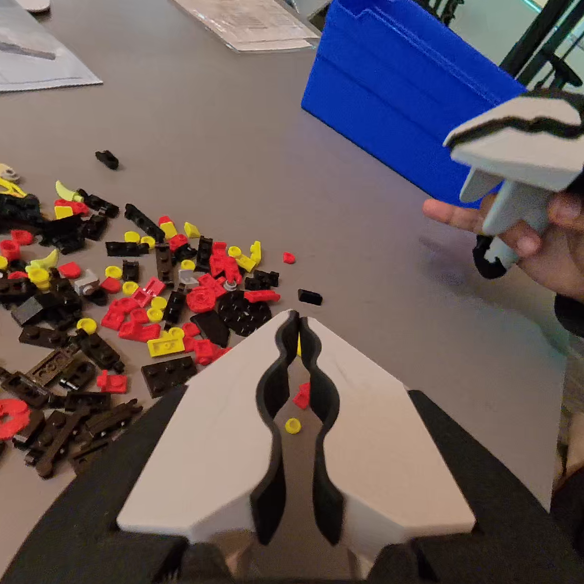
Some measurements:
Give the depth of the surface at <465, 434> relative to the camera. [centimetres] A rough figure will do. About 8 cm.
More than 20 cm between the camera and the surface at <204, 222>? Yes.
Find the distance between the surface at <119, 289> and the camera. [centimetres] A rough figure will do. About 20 cm.
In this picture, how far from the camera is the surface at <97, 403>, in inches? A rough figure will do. About 6 in.
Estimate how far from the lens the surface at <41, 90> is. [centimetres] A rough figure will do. About 28 cm.
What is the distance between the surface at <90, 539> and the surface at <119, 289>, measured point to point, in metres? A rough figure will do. About 0.16 m.
